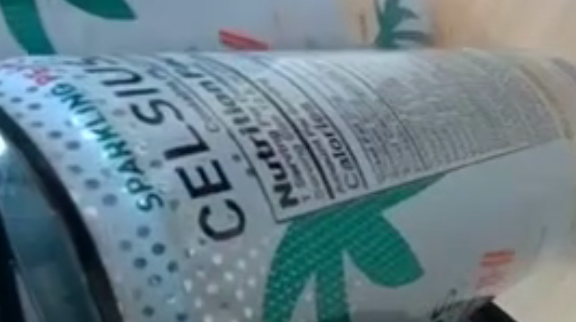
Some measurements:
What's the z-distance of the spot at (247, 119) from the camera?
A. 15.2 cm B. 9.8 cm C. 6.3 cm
B
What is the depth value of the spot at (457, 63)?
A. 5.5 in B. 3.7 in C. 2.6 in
A
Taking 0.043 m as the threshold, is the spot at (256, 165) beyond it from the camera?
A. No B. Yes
B
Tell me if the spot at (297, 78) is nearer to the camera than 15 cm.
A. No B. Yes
B
